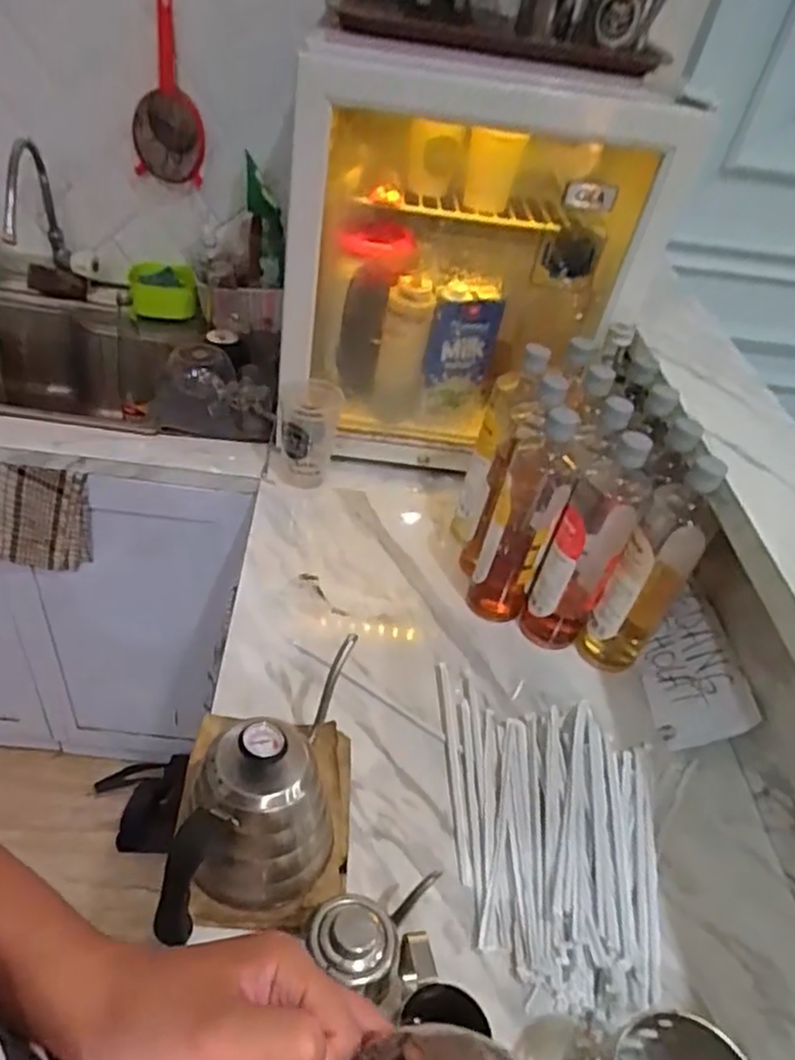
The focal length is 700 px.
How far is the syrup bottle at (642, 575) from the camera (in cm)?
75.7
